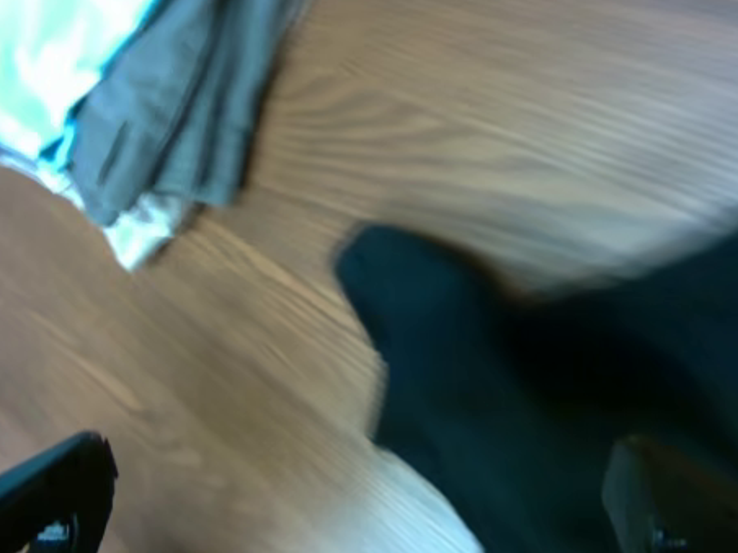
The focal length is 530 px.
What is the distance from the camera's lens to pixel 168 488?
15.97 inches

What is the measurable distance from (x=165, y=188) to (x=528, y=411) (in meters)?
0.23

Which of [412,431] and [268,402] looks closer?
[412,431]

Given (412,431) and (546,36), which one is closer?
(546,36)

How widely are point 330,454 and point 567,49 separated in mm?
265

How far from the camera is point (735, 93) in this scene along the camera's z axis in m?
0.23

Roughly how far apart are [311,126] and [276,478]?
232 mm

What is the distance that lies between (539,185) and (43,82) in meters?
0.30

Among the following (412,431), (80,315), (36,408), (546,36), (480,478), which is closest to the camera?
(480,478)

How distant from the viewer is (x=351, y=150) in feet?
1.04

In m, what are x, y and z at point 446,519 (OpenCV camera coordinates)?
(0.043, 0.136, 0.298)

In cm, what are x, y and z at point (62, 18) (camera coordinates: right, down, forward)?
(-17.2, -14.5, 28.9)

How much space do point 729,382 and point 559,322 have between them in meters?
0.07

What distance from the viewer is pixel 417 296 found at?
261 mm

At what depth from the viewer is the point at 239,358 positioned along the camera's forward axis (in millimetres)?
366

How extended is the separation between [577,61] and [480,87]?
48 millimetres

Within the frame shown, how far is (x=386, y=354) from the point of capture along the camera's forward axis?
0.901 ft

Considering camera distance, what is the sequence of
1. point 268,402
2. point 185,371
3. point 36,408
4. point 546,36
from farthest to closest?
point 36,408 > point 185,371 > point 268,402 > point 546,36

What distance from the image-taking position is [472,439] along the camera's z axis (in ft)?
0.80

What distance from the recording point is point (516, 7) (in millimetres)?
269

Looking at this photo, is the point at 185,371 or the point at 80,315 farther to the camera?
the point at 80,315

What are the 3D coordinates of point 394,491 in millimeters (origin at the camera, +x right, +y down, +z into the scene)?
(15, 127, 313)

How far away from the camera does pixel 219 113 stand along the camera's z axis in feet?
1.03
